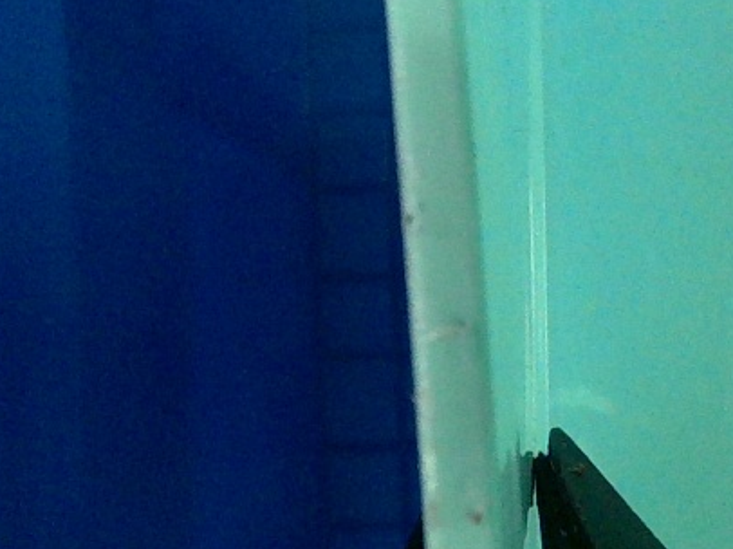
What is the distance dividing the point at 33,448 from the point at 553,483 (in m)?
0.076

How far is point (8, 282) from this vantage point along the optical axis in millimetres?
113

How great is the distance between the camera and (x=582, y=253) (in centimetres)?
13.9

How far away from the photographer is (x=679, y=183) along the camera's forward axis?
137 millimetres

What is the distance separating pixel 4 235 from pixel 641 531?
0.312 ft

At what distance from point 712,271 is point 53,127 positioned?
0.117m

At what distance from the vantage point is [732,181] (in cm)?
13.5

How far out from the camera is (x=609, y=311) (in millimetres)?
138

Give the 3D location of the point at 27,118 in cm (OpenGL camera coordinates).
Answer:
(-5.0, 2.3, -11.7)

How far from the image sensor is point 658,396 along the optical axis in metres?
0.136

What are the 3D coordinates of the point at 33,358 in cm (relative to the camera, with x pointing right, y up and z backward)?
(-4.9, -1.3, -11.5)

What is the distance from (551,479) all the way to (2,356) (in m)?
0.078

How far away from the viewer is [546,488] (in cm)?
9.0

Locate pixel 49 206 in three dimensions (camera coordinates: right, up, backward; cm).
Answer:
(-4.8, 1.0, -12.0)

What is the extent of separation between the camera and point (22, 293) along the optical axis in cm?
11.4

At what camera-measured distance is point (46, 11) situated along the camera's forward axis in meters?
0.122
